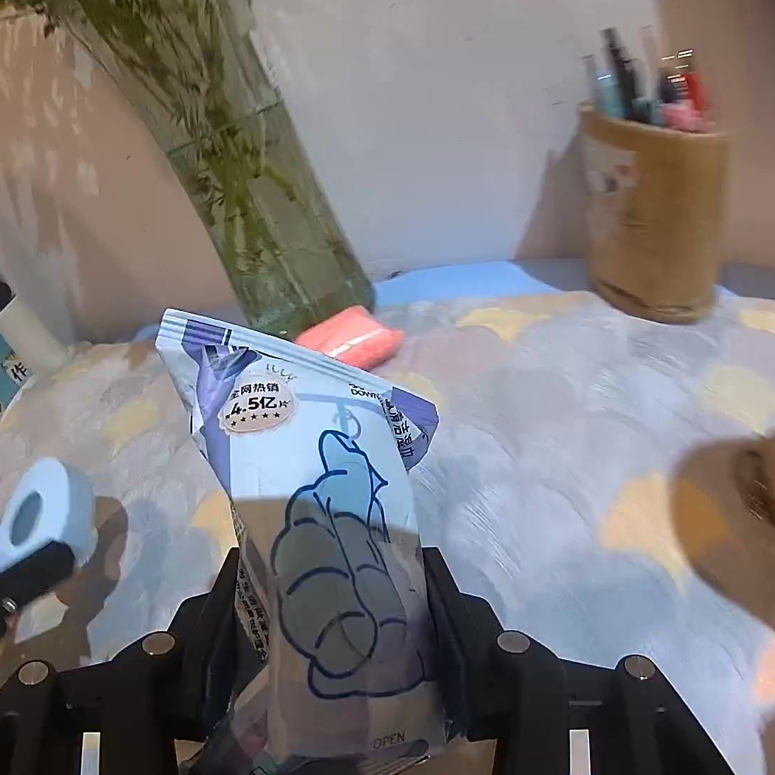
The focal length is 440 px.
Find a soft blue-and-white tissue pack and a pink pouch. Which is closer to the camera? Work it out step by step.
Soft blue-and-white tissue pack: at (310, 445), depth ≈ 9.3 cm
Pink pouch: at (350, 336), depth ≈ 22.3 cm
Comparison: 9.3 < 22.3
Closer: soft blue-and-white tissue pack
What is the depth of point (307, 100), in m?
0.22
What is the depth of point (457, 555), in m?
0.16
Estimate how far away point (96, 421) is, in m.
0.31
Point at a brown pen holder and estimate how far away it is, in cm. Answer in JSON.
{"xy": [656, 184], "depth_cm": 13.6}
